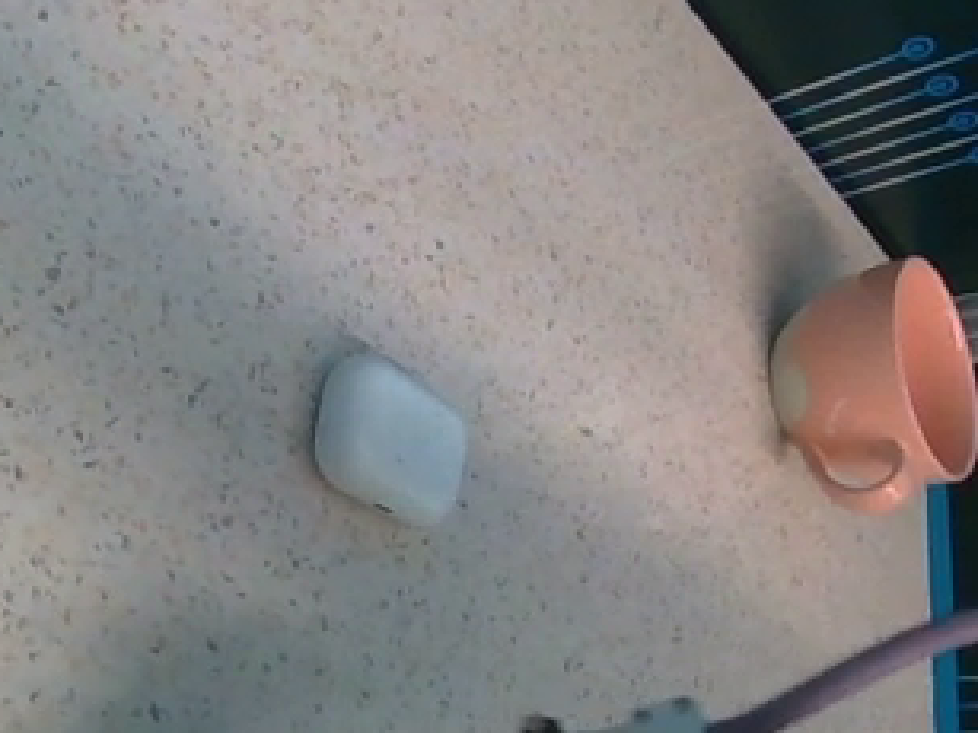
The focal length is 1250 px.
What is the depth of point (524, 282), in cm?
49.8
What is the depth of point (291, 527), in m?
0.375
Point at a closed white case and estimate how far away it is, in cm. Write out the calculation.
Position in the image: (390, 438)
Edges: (363, 500), (415, 381)
Apparent span = sqrt((415 - 363)^2 + (500 - 381)^2) = 130 px
Actual span ≈ 4.2 cm
Depth = focal length * actual span / apparent span = 1250 * 4.2 / 130 = 40.4 cm
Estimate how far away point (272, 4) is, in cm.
41.4
